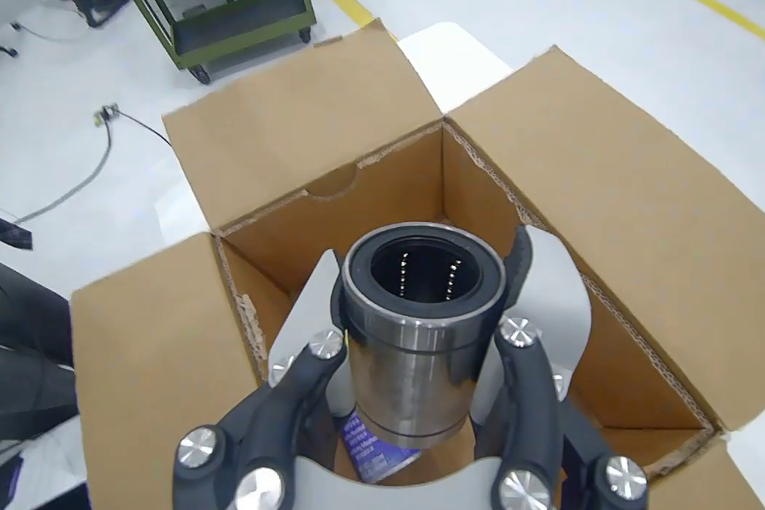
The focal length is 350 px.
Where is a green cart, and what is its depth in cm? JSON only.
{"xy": [243, 7], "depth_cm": 155.3}
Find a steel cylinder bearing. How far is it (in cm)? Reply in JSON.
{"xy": [421, 336], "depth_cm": 9.2}
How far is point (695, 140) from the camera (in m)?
1.274
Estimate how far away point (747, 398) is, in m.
0.189
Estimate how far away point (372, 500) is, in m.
0.057
